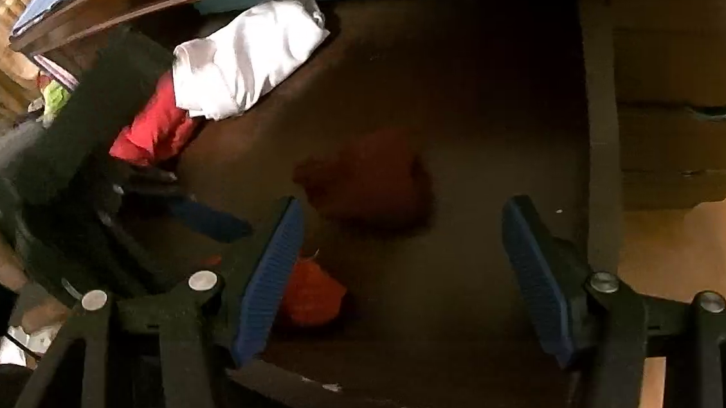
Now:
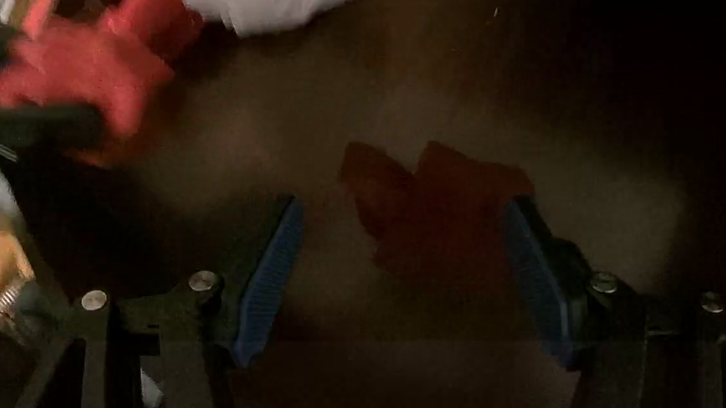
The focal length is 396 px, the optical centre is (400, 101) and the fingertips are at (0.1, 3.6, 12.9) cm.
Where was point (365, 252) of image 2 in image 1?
[316, 217]
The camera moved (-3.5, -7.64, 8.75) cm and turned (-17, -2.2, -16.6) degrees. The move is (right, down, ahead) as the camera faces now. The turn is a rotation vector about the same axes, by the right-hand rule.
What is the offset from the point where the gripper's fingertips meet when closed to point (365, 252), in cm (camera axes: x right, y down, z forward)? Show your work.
In image 1: (316, 217)
Lens distortion: small
Without the rotation = (316, 217) rotated by (17, 2.2, 16.6) degrees = (322, 72)
Disparity in y = 72 − 252 = -180 px
Pixels from centre = 72 − 101 = -29 px
Depth = (focal length × move down − pixels from centre × move ahead) ÷ disparity = (396 × (-7.64) − (-29) × 8.75) ÷ (-180) = (-3025.44 − (-253.75)) ÷ (-180) = -2771.69 ÷ (-180) = 15.4 cm
Right of the camera ≈ -1.4 cm
Down from the camera ≈ 6.2 cm
From the fingertips = (right, down, depth) − fingertips = (-1.4, 6.2, 15.4) − (0.1, 3.6, 12.9) = (-1.5, 2.6, 2.5) cm
Between the fingers? no
